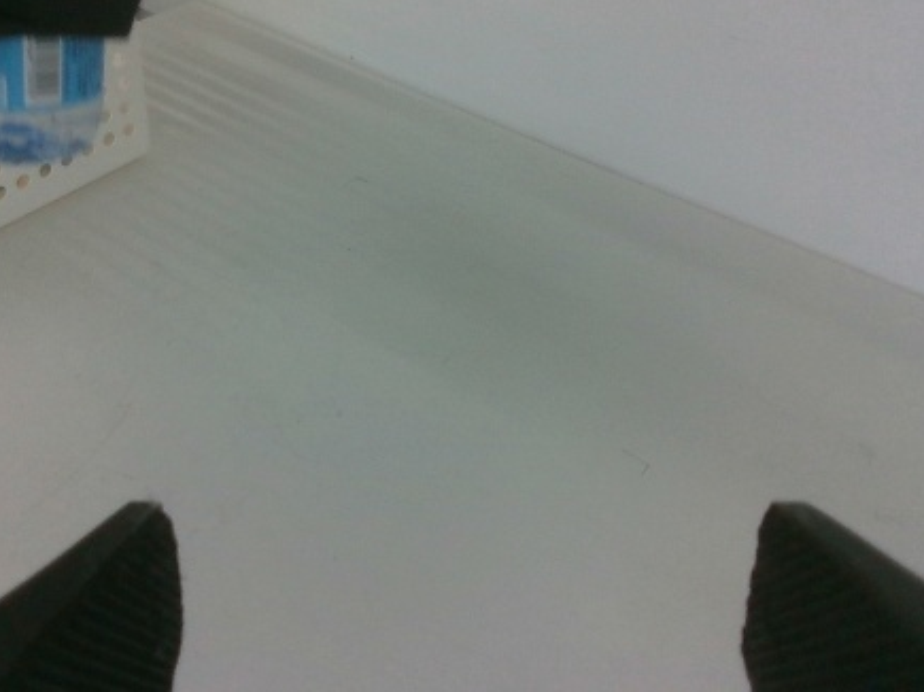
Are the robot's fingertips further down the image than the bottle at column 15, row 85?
yes
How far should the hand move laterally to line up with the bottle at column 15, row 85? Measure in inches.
left by 5.4
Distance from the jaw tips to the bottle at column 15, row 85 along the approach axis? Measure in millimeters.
218
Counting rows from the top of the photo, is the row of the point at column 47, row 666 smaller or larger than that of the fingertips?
larger
